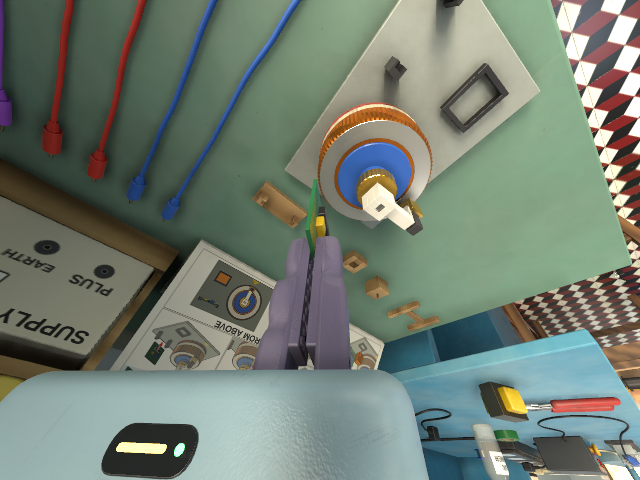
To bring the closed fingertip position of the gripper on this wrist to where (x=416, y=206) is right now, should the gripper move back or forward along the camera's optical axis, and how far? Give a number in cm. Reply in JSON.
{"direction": "forward", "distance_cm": 7.0}

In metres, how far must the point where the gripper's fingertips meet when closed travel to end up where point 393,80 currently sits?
0.152

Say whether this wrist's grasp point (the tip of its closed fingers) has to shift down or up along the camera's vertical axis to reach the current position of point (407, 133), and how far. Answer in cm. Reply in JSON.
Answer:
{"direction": "up", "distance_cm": 8.0}

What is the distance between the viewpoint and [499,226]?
10.80 inches

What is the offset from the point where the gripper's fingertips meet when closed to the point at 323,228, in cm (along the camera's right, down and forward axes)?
(0.3, -1.0, -0.4)

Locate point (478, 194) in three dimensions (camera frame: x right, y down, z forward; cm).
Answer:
(17.1, -4.9, 24.8)

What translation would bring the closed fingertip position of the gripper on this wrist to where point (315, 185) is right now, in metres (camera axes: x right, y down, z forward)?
(-0.001, -0.035, 0.009)

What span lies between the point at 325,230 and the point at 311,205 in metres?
0.017

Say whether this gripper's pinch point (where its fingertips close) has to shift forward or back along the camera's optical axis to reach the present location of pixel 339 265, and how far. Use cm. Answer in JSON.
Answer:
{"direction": "back", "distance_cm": 1.9}

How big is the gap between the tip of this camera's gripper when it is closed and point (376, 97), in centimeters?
14.5

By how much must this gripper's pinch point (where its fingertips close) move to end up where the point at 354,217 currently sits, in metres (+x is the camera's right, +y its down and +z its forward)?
(0.034, -0.026, 0.097)

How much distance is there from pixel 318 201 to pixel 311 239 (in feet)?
0.133

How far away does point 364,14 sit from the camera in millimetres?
161

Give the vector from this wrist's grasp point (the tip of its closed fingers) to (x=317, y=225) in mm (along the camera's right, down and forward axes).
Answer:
(0, -12, -5)

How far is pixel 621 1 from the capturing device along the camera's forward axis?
25.90 inches

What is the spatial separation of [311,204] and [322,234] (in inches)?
0.64

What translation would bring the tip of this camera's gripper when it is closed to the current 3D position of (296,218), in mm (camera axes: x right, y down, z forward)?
(-27, -30, 156)

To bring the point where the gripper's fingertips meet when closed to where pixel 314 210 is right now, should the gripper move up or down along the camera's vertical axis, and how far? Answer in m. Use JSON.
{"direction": "up", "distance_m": 0.019}

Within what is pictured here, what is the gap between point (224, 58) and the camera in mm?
183

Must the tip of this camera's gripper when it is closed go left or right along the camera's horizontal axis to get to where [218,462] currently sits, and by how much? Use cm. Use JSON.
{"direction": "left", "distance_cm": 1.7}
